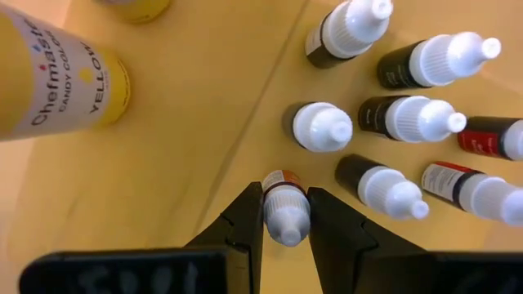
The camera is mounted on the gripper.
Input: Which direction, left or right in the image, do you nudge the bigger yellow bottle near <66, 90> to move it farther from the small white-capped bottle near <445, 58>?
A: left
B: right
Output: A: left
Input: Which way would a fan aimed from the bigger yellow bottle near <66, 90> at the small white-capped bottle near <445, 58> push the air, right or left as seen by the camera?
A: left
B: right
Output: B: right
